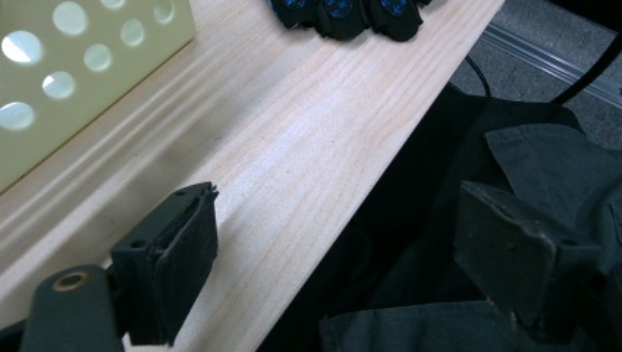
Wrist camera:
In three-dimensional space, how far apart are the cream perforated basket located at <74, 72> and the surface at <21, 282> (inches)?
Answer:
2.7 inches
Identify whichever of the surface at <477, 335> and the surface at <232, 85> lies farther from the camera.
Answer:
the surface at <477, 335>
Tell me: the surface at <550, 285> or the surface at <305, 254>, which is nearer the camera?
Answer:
the surface at <550, 285>
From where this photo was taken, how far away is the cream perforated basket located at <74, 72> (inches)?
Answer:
4.0 inches
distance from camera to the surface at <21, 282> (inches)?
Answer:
3.8 inches
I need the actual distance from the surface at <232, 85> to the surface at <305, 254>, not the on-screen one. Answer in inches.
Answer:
3.0 inches
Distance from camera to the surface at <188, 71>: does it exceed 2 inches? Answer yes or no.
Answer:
yes
